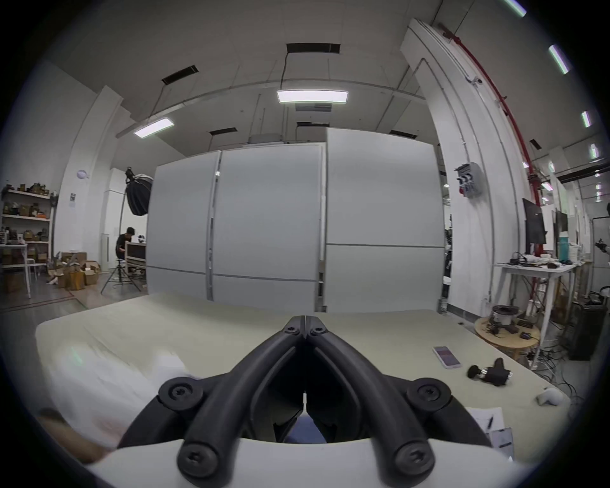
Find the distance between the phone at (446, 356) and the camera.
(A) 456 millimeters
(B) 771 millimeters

A

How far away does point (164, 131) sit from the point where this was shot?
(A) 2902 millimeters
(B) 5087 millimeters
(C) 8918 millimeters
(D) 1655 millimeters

B

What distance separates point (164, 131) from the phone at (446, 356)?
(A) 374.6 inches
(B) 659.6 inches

A

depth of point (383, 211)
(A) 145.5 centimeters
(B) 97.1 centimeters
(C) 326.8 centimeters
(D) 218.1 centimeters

A

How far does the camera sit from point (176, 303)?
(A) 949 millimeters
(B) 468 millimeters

A

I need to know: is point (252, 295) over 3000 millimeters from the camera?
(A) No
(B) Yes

A

